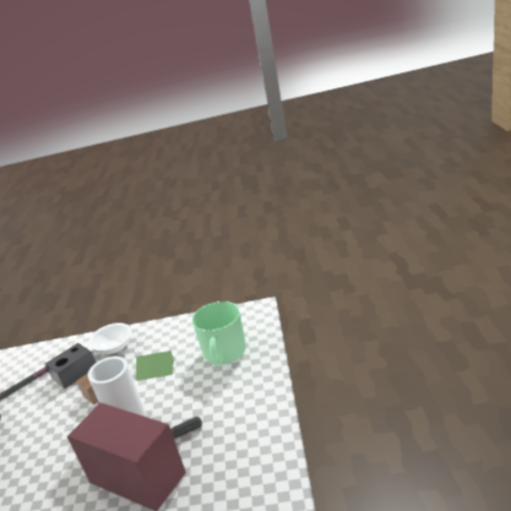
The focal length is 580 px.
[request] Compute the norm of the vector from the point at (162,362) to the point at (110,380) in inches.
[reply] Around 7 inches
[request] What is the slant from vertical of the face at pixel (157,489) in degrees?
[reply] Around 0°
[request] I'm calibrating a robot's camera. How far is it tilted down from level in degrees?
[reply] Around 28°
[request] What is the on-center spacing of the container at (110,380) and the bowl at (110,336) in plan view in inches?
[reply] Around 9 inches
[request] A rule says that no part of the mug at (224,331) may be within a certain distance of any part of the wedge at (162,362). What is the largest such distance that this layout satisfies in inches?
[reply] Around 2 inches
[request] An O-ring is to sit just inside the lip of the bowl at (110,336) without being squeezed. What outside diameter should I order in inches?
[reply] Around 3 inches
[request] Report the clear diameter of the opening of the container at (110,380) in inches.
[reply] Around 2 inches
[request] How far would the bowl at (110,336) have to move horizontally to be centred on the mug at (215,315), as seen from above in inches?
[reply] Around 9 inches
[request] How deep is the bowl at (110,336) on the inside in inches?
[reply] Around 1 inch
